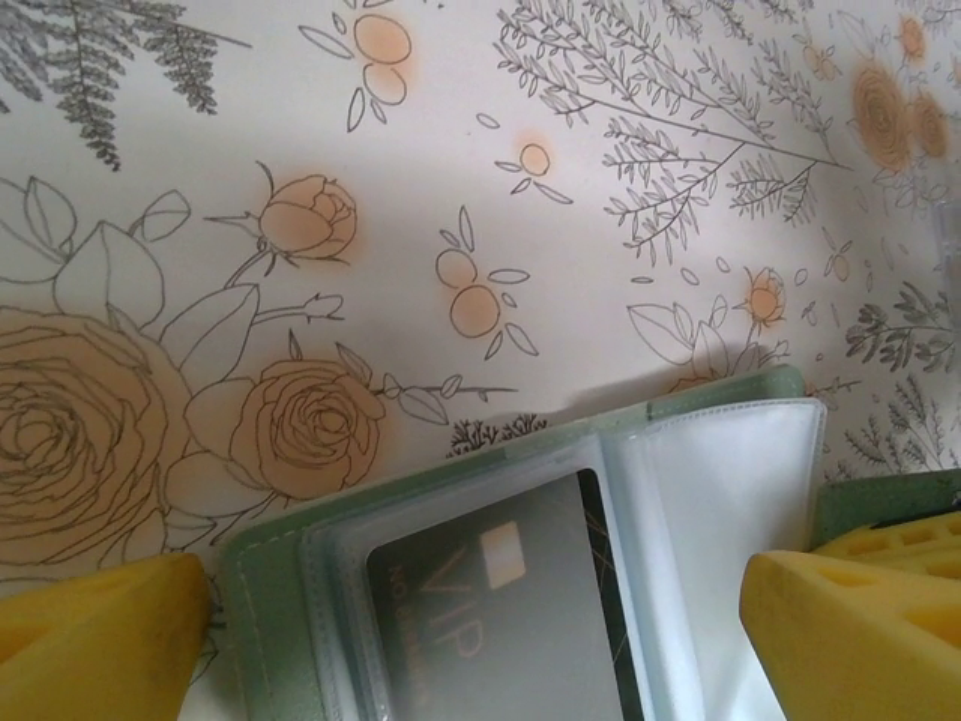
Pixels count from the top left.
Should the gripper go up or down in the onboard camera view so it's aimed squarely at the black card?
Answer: Down.
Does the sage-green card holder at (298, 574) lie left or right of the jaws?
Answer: Left.
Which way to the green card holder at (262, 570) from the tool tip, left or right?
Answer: Left.
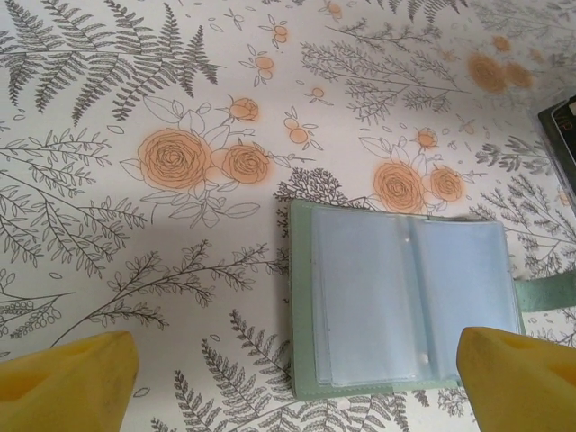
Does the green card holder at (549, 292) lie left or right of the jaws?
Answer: Right.
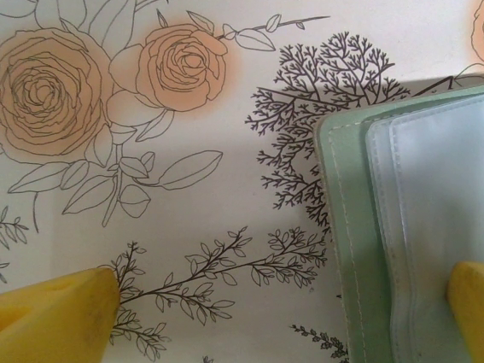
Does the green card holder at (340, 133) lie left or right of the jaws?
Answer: Right.
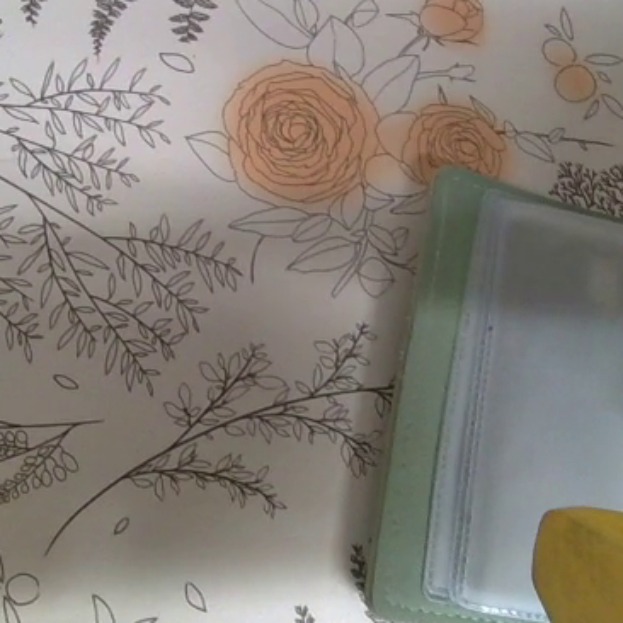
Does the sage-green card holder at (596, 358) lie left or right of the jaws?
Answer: Right.
